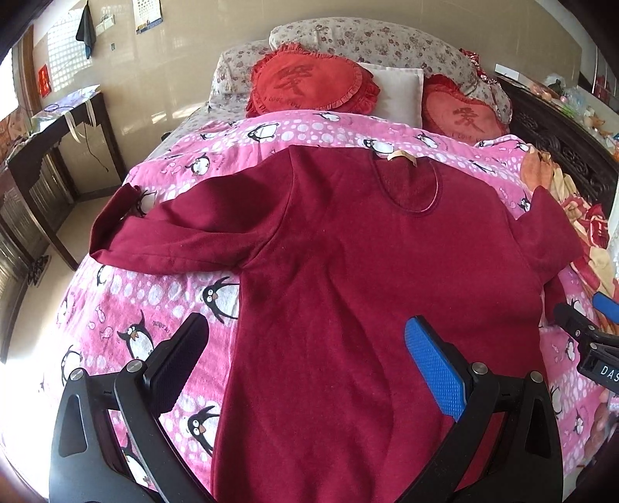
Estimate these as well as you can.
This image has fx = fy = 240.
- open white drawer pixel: no open white drawer in this image
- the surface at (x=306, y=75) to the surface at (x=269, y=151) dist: 46.7 centimeters
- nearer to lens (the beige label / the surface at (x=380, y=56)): the beige label
